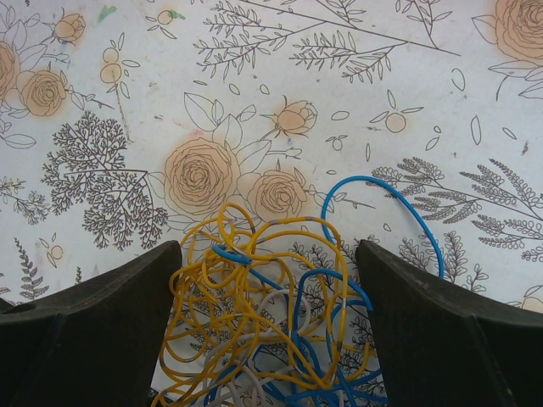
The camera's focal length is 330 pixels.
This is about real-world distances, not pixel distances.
As the crow flies, the point at (395, 55) to the point at (72, 34) is 0.175 m.
From the viewpoint of this photo, the point at (395, 55) is 0.155 m away.
The z-distance from the camera to the point at (72, 34) is 0.185 m.
The distance between the camera and the point at (305, 255) comes out to 0.157 m.
